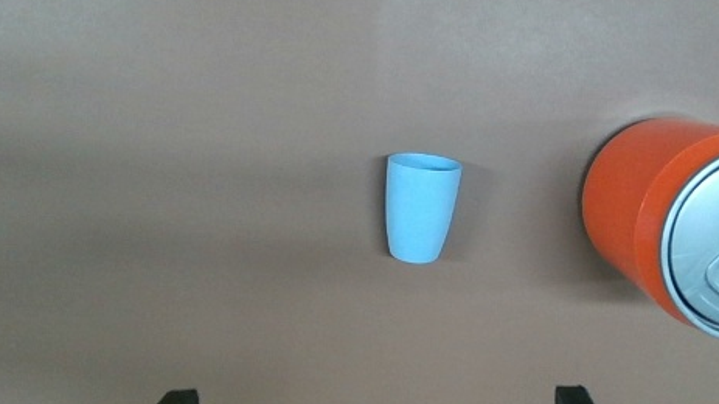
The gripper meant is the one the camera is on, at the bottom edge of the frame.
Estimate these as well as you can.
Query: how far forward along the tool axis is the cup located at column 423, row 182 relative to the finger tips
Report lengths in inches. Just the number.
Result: 17.5
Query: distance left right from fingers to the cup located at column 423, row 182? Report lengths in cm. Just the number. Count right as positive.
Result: 2.0
